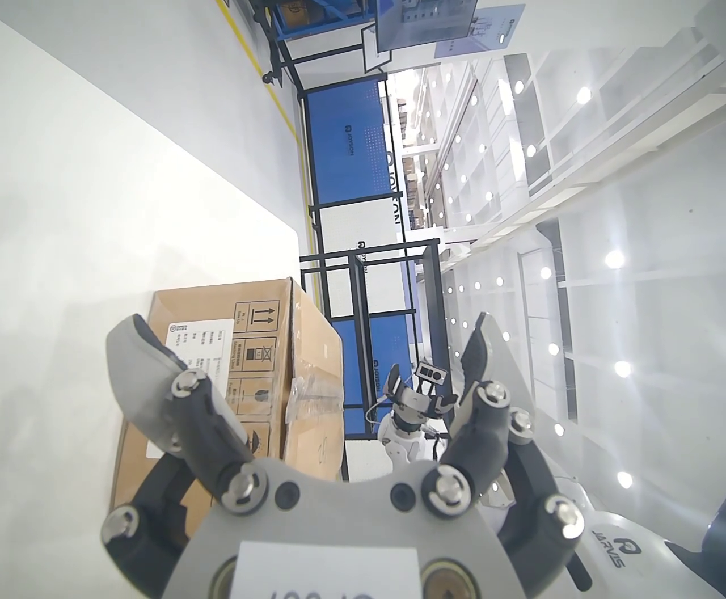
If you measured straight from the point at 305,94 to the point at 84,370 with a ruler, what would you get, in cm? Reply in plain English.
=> Estimated: 403 centimetres.
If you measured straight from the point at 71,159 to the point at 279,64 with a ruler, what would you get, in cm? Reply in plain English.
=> Estimated: 293 centimetres.
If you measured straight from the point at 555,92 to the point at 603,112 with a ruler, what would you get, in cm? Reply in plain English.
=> Estimated: 70 centimetres.
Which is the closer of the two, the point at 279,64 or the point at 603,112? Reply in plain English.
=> The point at 279,64 is closest.
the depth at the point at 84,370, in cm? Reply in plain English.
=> About 22 centimetres.
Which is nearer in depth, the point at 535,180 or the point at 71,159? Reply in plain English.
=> The point at 71,159 is nearer the lens.
